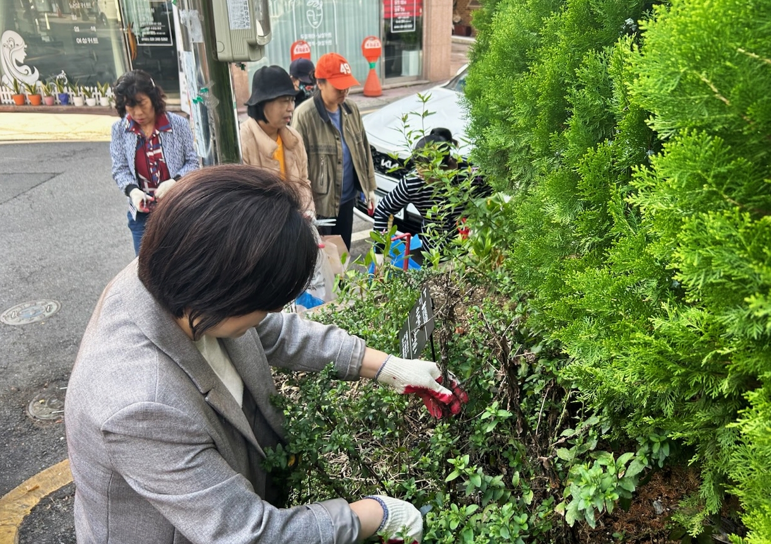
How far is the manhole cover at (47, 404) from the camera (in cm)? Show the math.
Edge pixels: (27, 406), (63, 406)
Real size ≈ 22.8 cm
Apparent size = 63 − 27 = 36 px
Focal length ≈ 620 px
Distance from the camera = focal length × real size ÷ apparent size = 620 × 22.8 ÷ 36 = 392.7 cm
